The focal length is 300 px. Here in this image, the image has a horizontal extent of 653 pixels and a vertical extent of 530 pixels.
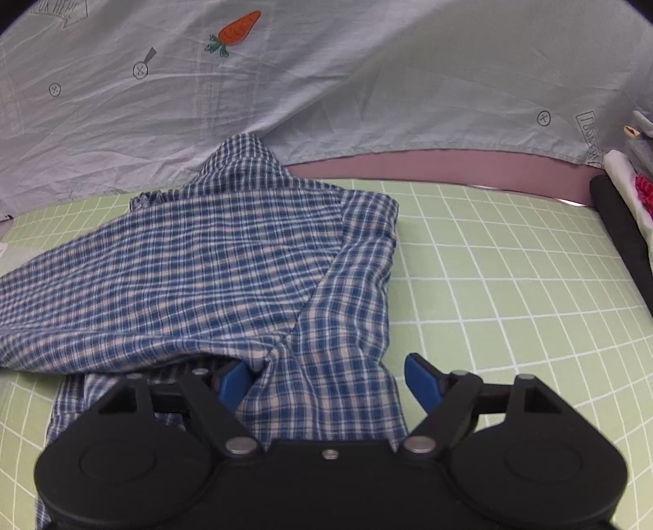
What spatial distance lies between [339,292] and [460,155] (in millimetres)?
303

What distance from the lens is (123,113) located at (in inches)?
11.85

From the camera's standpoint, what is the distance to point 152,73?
26.4cm

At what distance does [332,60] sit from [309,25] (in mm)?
51

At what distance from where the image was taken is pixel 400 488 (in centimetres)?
4.4

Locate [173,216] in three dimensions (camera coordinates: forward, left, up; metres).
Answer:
(0.248, 0.147, 0.061)

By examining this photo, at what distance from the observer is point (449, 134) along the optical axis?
350 millimetres

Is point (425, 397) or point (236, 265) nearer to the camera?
point (425, 397)

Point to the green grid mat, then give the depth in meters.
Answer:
(509, 294), 0.249 meters

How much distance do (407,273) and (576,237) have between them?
28.6 centimetres

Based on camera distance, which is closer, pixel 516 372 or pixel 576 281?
pixel 516 372

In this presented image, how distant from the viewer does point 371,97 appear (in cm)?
32.0

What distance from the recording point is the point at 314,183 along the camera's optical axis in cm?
30.1

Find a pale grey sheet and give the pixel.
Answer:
[367,82]

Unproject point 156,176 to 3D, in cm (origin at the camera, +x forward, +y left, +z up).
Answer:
(35.8, 25.0, 15.1)

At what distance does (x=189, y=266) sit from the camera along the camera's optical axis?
219 millimetres

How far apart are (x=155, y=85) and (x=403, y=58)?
0.311m

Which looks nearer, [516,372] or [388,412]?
[388,412]

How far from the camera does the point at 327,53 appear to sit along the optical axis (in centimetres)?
26.6
